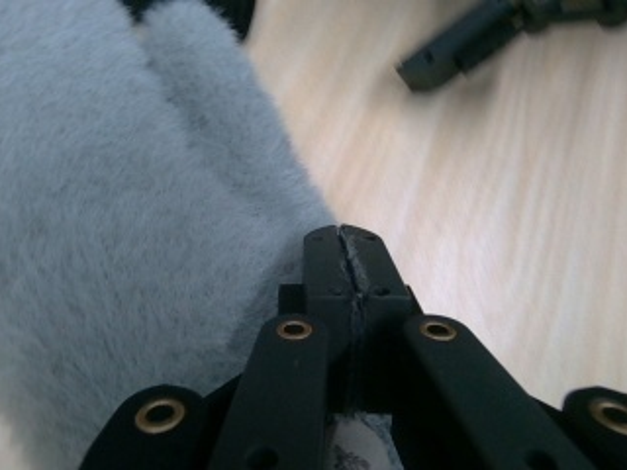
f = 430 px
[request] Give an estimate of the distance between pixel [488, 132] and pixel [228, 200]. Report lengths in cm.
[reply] It comes to 11.1 cm.
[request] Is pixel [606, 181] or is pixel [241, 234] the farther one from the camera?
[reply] Farther: pixel [606, 181]
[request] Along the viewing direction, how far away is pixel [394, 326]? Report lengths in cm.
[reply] Roughly 8.0 cm from the viewpoint.
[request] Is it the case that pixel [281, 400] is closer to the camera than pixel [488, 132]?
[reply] Yes
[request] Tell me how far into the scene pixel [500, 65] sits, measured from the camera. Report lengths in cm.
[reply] I'd estimate 18.8 cm.
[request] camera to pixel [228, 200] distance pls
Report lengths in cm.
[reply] 12.4 cm.
